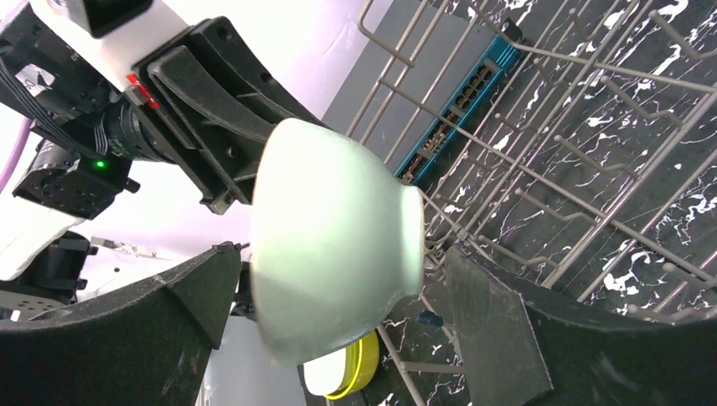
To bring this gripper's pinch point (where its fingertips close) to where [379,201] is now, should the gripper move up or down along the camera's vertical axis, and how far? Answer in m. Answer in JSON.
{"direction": "up", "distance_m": 0.020}

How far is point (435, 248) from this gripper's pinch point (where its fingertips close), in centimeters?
32.6

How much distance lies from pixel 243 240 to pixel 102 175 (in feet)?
2.08

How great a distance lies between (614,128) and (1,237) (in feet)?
1.85

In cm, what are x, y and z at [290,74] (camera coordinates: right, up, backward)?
(-13.0, 25.1, -69.1)

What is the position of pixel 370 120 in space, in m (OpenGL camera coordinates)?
(0.018, 0.137, -0.584)

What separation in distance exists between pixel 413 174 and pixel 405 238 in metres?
0.37

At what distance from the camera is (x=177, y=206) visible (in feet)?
2.58

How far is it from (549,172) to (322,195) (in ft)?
1.02

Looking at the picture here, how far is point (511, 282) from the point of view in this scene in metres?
0.10

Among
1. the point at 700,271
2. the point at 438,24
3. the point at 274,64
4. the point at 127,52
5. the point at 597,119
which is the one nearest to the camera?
the point at 127,52

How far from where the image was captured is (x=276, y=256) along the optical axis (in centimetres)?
12.9

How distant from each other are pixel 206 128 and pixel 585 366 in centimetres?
20.4

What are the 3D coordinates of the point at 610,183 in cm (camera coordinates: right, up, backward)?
(22.1, 2.0, -31.9)

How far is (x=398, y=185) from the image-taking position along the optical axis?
0.532 feet

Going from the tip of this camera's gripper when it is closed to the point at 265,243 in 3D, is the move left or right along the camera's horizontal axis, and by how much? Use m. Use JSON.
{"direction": "left", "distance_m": 0.025}

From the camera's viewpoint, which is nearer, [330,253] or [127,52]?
[330,253]

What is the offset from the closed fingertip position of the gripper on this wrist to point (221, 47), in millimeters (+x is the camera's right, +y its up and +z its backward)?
(-68, 105, -51)

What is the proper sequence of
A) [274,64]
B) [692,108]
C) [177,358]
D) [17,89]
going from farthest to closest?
[274,64], [692,108], [17,89], [177,358]

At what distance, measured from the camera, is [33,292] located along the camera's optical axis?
1.304 feet

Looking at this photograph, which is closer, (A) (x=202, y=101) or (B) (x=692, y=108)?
(A) (x=202, y=101)

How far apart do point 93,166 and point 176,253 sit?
2.119 ft

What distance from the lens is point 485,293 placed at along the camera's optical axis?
10.2cm

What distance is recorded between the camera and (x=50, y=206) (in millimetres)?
288

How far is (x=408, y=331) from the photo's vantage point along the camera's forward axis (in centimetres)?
45.2

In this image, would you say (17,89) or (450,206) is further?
(450,206)

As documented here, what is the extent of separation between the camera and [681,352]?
4.5cm
